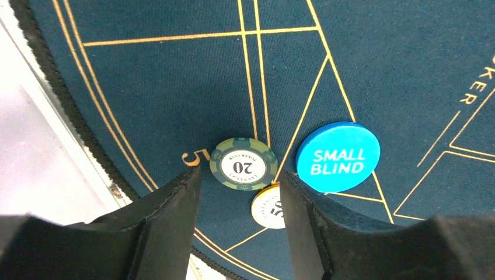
Compute the distance from the fingertips to the green-edged chip seen at (x=243, y=160). [mm] A rough figure will do.

Close to 8 mm.

